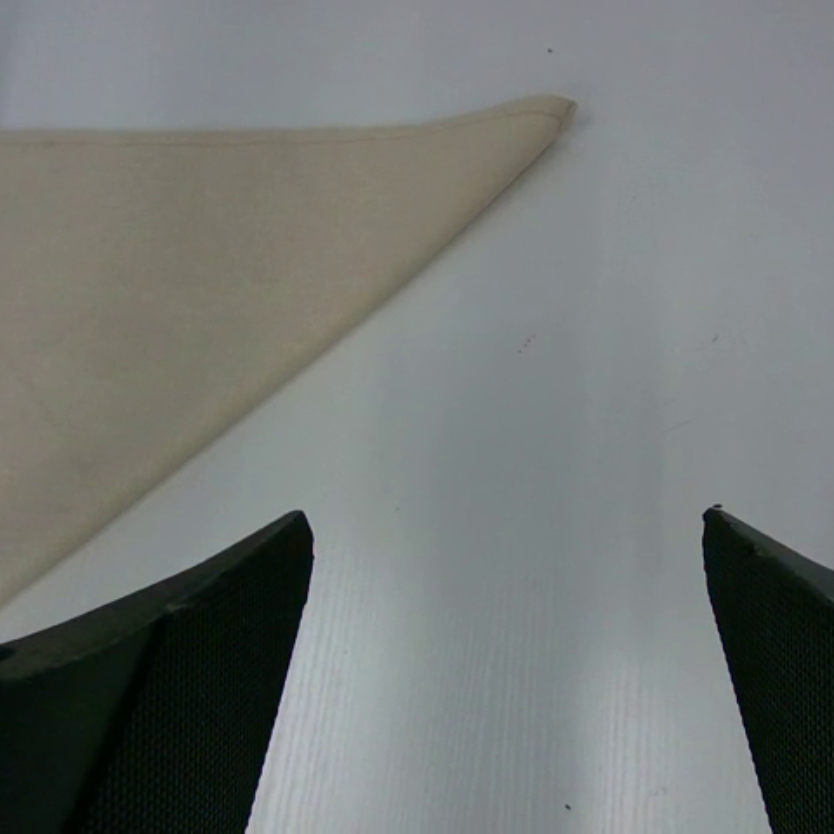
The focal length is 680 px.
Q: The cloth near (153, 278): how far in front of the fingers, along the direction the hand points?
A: 9.8 inches.
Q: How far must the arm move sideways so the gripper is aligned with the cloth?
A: Left: 8.3 inches.
